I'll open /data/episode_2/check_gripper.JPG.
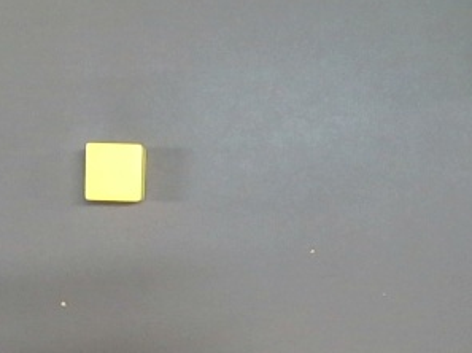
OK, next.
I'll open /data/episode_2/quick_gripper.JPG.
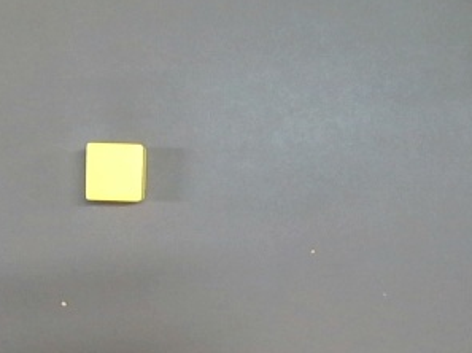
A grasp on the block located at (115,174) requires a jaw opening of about 0.055 metres.
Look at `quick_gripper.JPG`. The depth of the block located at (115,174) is 0.545 metres.
